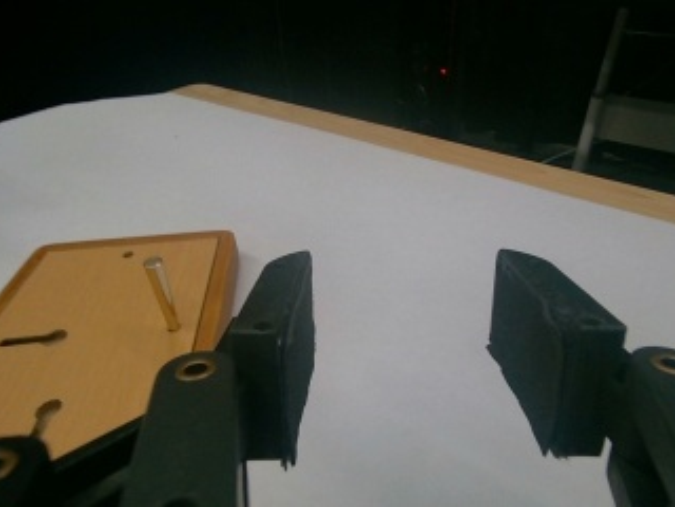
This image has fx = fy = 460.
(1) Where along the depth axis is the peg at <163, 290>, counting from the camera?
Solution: 21.0 centimetres.
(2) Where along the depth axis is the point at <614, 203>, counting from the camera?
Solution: 35.9 centimetres.
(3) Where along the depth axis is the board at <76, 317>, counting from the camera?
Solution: 23.6 centimetres.
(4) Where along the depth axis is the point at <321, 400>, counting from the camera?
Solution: 21.4 centimetres.
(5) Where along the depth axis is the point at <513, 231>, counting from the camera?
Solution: 32.6 centimetres.
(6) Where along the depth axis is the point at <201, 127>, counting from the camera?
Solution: 50.9 centimetres.
